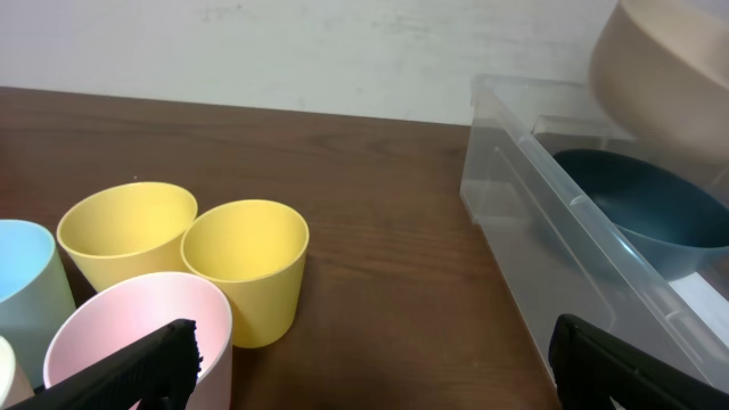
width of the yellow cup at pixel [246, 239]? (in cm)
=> 6.3 centimeters
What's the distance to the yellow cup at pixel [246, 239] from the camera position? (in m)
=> 0.274 meters
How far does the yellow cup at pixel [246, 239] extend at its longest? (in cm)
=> 9.5 centimeters
